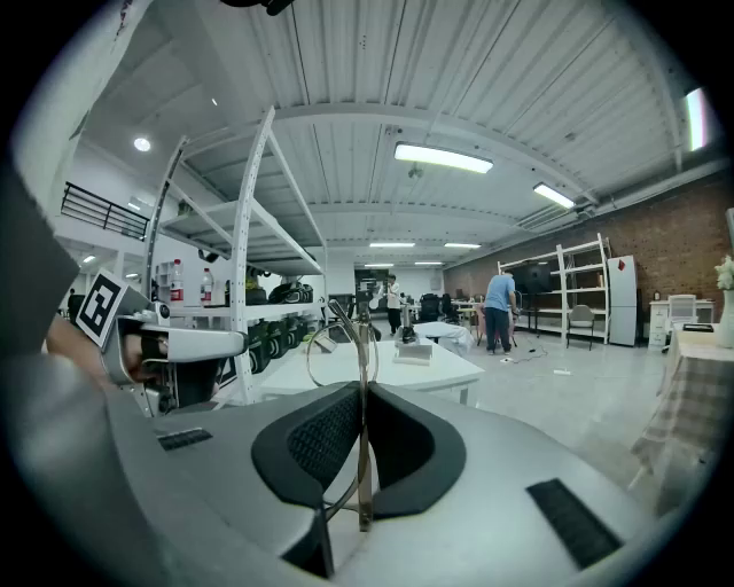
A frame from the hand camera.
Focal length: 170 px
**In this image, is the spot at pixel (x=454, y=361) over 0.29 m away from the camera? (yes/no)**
yes

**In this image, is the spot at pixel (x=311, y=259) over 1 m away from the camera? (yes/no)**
yes

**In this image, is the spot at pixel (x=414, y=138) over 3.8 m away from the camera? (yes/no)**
no

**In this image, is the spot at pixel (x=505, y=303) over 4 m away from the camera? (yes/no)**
no

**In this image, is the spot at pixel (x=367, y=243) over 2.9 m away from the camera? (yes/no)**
yes

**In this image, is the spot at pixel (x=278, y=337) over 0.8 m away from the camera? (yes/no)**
yes

